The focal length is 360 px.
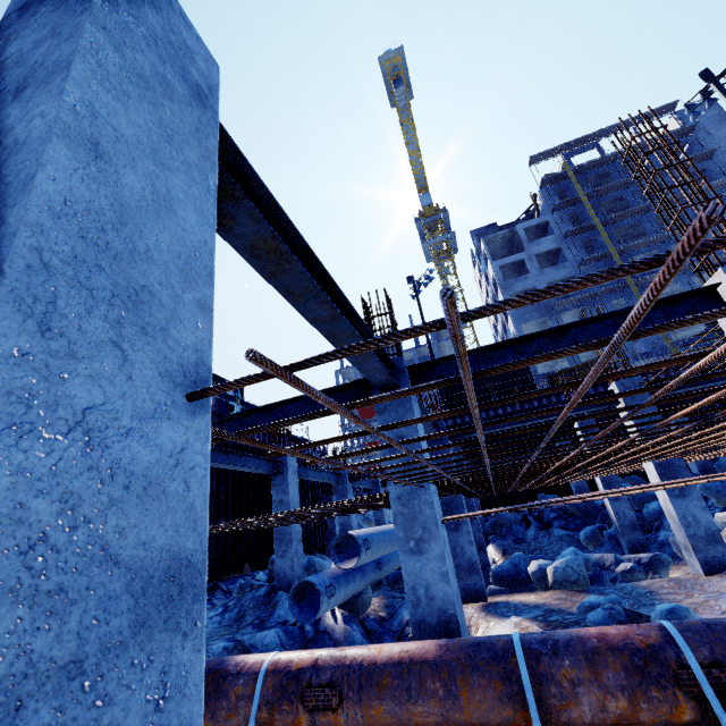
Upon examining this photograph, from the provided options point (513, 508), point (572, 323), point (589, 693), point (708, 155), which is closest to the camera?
point (589, 693)

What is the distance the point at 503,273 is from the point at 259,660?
47.1 metres

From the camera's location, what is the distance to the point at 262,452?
18.5 m

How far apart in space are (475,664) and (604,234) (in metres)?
44.3

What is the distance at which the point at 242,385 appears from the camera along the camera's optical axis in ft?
3.49

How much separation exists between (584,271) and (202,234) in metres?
45.8

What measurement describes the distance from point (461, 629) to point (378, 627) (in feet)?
16.3

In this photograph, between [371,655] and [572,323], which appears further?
[572,323]

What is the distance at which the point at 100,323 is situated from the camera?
902mm

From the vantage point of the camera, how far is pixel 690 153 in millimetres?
41031

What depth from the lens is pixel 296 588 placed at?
6891mm

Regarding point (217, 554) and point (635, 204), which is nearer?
point (217, 554)

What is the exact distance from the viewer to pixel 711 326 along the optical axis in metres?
29.4

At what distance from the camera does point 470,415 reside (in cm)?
2234

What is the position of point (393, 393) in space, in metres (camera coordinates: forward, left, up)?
(1.38, -0.11, -0.11)

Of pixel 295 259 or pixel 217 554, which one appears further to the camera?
pixel 217 554

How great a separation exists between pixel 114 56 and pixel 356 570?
9.28 m

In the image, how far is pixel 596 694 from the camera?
9.68 ft

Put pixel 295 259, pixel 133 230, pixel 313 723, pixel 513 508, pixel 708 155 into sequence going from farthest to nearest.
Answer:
pixel 708 155 > pixel 513 508 > pixel 313 723 > pixel 295 259 > pixel 133 230

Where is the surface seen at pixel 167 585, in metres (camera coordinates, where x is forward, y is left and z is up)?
(0.89, 0.48, -0.54)

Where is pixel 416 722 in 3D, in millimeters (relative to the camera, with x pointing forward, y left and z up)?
(3297, -489, -3261)

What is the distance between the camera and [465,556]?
8945 mm

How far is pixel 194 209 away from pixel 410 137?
6475cm
